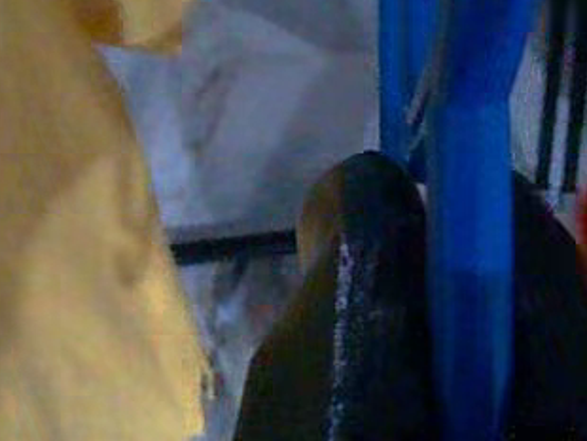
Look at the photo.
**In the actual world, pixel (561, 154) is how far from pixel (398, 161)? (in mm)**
It's about 846 mm.

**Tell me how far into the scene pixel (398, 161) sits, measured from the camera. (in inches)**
The depth is 3.7 in.

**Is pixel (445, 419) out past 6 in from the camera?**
nope

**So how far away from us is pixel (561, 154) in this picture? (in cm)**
Pixel (561, 154) sits about 88.0 cm away.

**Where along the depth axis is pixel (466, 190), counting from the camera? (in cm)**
6.1 cm from the camera.

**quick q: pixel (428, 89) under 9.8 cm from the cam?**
yep

